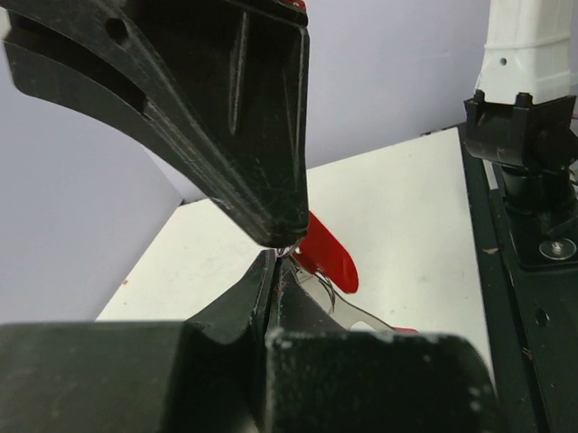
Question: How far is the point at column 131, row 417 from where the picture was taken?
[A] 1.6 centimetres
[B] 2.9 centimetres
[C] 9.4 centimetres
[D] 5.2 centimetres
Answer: [B] 2.9 centimetres

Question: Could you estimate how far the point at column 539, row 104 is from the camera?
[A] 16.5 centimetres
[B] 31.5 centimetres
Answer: [B] 31.5 centimetres

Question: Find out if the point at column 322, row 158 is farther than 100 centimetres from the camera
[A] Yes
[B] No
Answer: [B] No

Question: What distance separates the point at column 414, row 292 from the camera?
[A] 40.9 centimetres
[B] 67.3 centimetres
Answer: [A] 40.9 centimetres

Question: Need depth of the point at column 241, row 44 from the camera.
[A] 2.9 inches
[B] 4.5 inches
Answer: [B] 4.5 inches

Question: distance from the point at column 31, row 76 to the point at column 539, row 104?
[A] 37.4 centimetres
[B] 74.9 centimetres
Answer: [A] 37.4 centimetres

